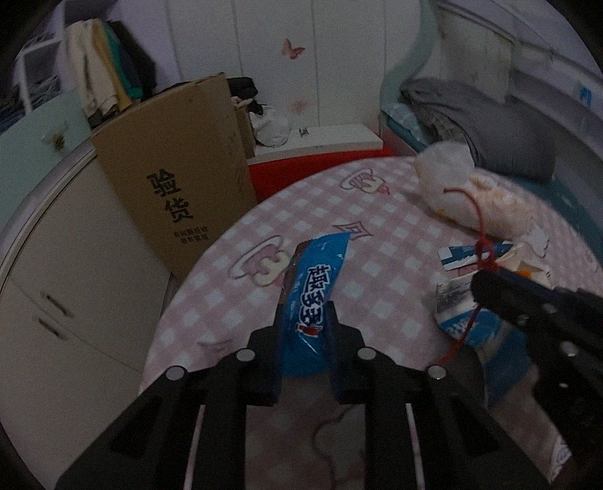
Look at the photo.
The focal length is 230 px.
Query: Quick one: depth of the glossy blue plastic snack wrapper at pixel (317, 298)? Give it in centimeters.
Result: 11.6 centimetres
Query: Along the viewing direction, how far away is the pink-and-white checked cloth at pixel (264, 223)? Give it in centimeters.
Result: 20.8 centimetres
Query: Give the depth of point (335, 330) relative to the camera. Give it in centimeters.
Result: 9.4 centimetres
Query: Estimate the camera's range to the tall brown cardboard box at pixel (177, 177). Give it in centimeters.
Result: 62.2 centimetres
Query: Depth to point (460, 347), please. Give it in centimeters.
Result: 11.5 centimetres
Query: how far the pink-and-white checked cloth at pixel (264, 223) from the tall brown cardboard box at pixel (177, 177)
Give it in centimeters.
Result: 58.4 centimetres
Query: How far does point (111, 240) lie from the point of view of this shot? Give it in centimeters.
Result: 59.6 centimetres
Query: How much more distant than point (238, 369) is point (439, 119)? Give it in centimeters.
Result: 67.0 centimetres
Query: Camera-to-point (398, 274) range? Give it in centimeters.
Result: 15.9 centimetres
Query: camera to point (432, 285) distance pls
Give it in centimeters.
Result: 14.9 centimetres
